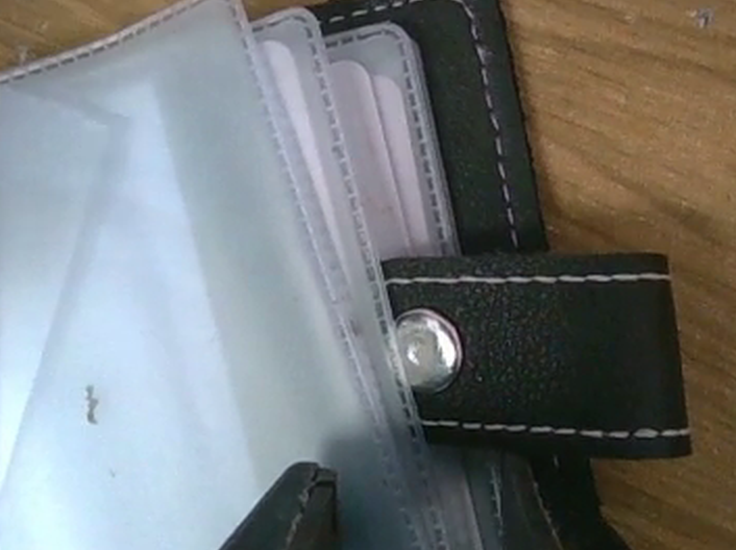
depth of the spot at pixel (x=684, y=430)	86 millimeters.
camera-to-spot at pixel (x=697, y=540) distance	99 millimeters.
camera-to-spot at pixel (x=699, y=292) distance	98 millimeters.
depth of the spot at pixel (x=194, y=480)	100 millimeters.
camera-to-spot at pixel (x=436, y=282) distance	90 millimeters.
